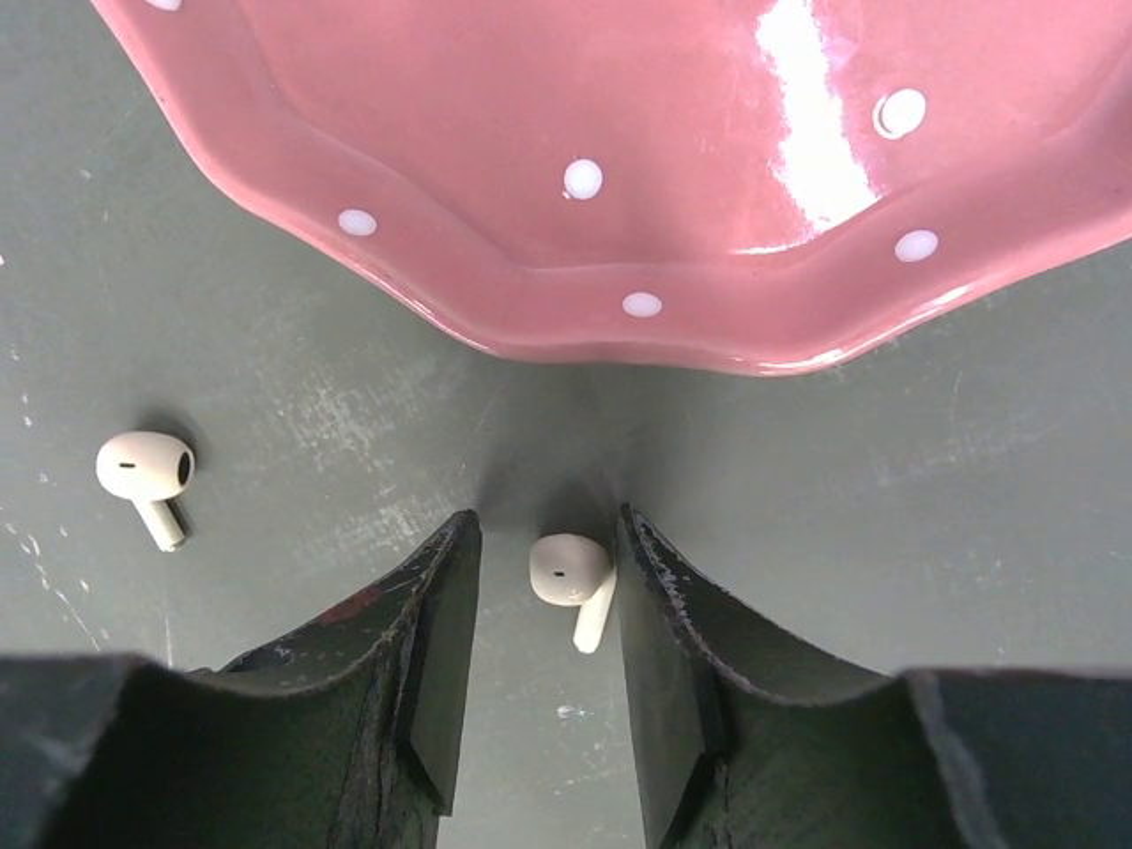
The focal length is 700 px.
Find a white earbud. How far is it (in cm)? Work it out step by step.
Pixel: (144, 467)
Edges: (133, 503), (191, 451)
Apparent span = sqrt((191 - 133)**2 + (503 - 451)**2) = 78 px
True span ~ 1.6 cm
Distance = focal length * true span / apparent span = 700 * 1.6 / 78 = 14.4 cm
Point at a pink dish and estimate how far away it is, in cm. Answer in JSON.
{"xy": [816, 172], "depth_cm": 11.2}
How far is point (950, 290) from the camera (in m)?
0.101
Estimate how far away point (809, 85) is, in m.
0.108
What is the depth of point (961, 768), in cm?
3.1
